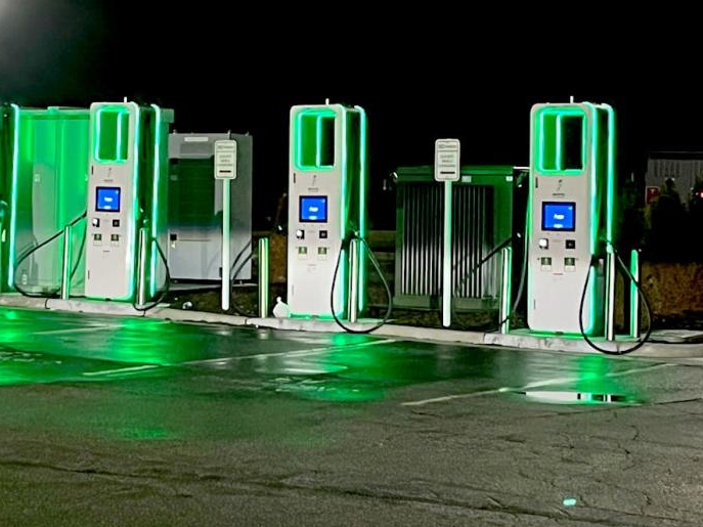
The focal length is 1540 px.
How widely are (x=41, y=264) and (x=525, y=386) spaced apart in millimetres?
11586

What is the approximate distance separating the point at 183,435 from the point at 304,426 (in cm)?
103

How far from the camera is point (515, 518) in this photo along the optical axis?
337 inches

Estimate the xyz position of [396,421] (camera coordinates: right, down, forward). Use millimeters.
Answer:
(350, 1225, 11991)

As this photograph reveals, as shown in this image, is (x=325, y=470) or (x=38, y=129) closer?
(x=325, y=470)

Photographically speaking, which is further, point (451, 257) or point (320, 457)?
point (451, 257)

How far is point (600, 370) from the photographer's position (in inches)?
630

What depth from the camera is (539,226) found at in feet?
60.5

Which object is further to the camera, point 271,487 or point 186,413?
point 186,413

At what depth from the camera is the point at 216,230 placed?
2556 cm

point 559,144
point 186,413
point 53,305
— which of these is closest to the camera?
point 186,413

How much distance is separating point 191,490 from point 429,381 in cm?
575

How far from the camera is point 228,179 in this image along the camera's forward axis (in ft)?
69.1

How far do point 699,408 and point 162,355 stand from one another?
5879 millimetres

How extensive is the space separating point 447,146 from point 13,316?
6.45 meters

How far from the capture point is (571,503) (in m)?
8.99

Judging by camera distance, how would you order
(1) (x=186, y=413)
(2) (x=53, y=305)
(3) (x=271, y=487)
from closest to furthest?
(3) (x=271, y=487)
(1) (x=186, y=413)
(2) (x=53, y=305)

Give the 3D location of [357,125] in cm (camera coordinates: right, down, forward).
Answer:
(8, -177, 1984)

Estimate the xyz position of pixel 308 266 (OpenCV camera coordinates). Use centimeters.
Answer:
(-56, 4, 1999)

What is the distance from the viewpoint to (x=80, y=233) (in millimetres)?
23488

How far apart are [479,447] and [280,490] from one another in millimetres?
2147

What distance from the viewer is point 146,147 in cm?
2193

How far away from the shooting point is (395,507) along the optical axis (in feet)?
28.8
